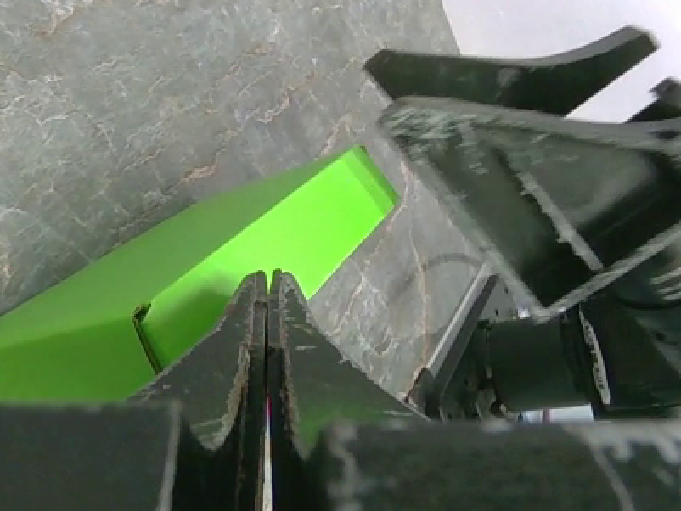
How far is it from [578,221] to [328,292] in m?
0.156

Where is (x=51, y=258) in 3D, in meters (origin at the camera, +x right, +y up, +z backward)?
(-0.092, -0.001, -0.204)

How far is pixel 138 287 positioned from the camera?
14.4 centimetres

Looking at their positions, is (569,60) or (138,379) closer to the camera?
(138,379)

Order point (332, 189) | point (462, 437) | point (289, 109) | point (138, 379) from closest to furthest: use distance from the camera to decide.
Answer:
point (462, 437) → point (138, 379) → point (332, 189) → point (289, 109)

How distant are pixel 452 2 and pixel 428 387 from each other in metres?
0.428

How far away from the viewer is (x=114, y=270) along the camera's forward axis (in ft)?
0.598

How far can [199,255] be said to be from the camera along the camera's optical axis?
0.149m

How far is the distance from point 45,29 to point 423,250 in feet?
0.987

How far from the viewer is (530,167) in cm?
20.7

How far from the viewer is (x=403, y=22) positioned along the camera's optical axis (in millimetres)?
542

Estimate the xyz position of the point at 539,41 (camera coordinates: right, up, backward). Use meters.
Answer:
(0.195, 0.212, -0.663)

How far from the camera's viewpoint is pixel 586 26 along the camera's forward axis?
0.645 metres

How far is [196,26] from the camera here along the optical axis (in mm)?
297

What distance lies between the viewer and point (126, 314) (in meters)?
0.126

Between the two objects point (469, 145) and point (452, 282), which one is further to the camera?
point (452, 282)

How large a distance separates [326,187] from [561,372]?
29.8cm

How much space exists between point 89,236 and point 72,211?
10 millimetres

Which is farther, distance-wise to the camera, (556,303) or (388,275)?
(388,275)

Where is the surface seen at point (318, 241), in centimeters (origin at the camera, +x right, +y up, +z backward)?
(-0.6, 0.4, -18.4)

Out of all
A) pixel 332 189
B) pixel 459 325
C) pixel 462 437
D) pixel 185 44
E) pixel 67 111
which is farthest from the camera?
pixel 459 325

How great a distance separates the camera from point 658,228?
205 millimetres

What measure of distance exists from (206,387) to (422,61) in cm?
22.9
